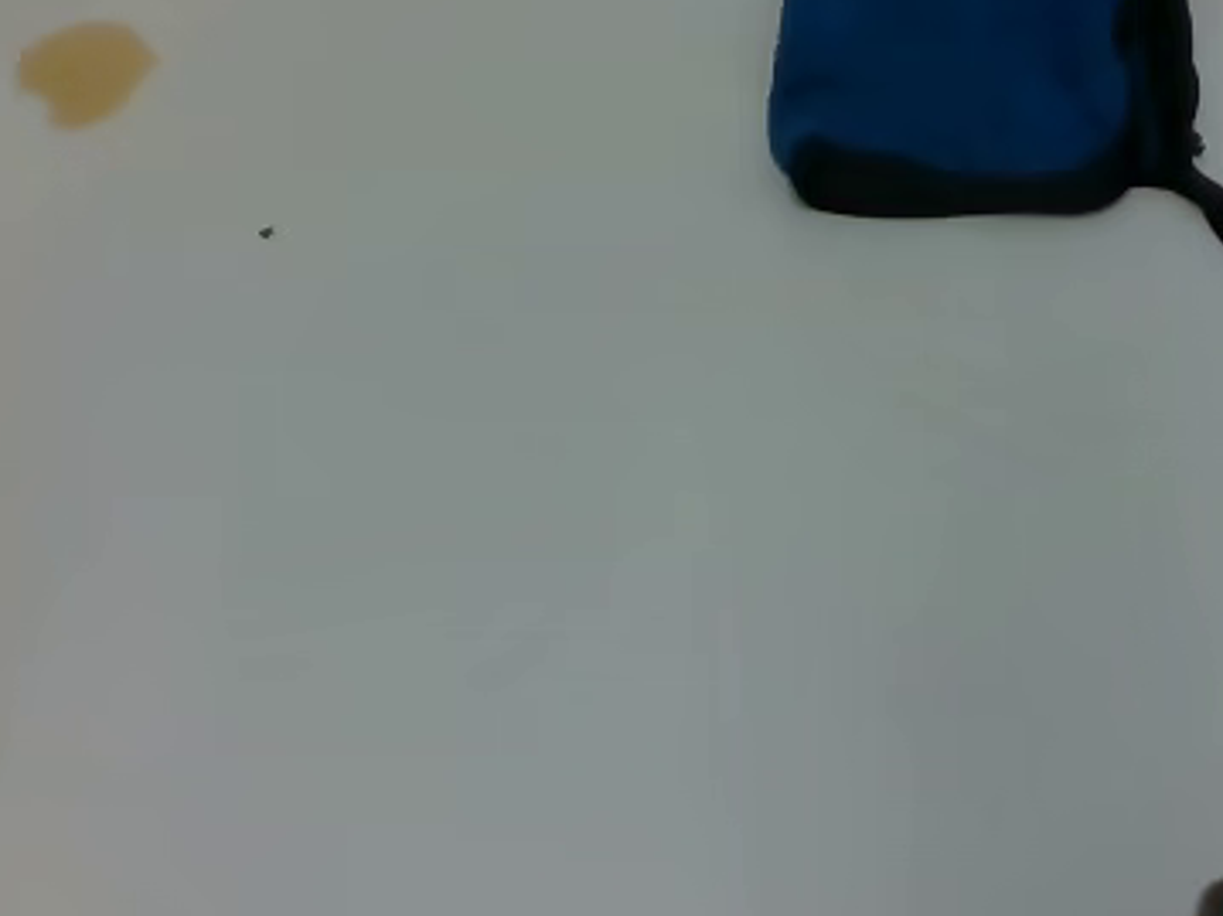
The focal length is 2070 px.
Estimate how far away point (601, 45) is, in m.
0.64
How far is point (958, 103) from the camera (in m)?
0.61
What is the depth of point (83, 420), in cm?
56.8
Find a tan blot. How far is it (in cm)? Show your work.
Pixel: (86, 73)
Edge pixels: (43, 104), (130, 27)
Span in the image = √((130 − 43)² + (104 − 27)²) = 116 px
Actual span ≈ 3.7 cm
Depth = focal length × actual span / span in the image = 2070 × 3.7 / 116 = 66.0 cm
